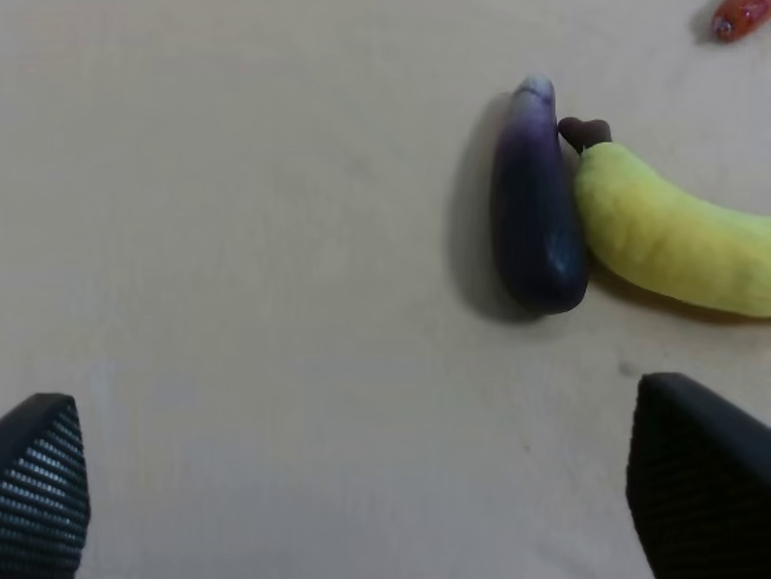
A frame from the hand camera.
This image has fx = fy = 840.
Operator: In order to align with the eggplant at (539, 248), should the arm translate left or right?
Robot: right
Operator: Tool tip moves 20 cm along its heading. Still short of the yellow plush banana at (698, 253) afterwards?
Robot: Yes.
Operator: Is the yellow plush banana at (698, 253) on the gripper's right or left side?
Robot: right
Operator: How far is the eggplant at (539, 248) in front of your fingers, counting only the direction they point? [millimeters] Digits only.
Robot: 257
